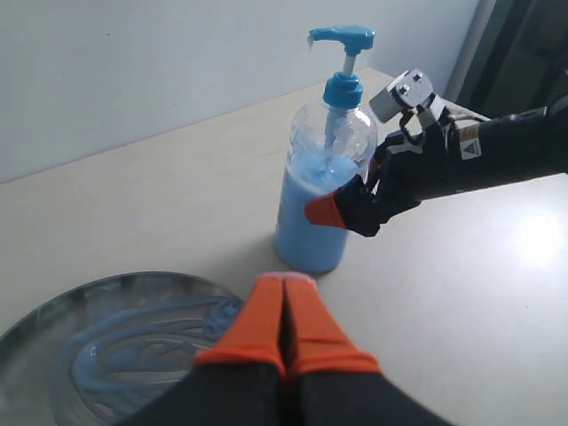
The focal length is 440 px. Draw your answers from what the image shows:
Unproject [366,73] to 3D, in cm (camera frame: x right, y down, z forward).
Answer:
(19.5, -27.8, 101.4)

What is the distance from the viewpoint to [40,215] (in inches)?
21.03

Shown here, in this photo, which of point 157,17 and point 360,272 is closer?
point 360,272

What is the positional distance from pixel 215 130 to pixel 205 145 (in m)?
0.052

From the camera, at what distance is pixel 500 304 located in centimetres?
49.6

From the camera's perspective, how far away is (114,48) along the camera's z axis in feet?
1.911

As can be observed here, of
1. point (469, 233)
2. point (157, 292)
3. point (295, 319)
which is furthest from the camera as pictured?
point (469, 233)

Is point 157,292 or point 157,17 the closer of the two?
point 157,292

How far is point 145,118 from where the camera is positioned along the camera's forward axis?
0.673 metres

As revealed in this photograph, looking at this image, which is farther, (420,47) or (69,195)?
(420,47)

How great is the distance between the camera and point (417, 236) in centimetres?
57.5

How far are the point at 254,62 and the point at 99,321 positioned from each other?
0.513 meters

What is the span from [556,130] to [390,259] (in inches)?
10.61

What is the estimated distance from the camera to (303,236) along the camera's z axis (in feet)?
1.535

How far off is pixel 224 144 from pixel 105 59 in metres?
0.211

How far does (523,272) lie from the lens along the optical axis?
0.541m

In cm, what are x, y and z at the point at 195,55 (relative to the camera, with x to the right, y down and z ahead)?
(-13.3, -21.3, 67.8)

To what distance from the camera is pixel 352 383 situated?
71 millimetres

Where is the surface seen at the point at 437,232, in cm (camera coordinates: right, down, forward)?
(20.8, 5.3, 58.4)

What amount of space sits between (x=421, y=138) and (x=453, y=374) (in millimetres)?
230

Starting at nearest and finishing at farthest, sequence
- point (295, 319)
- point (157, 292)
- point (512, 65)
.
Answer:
1. point (295, 319)
2. point (157, 292)
3. point (512, 65)

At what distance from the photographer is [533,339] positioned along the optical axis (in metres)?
0.463
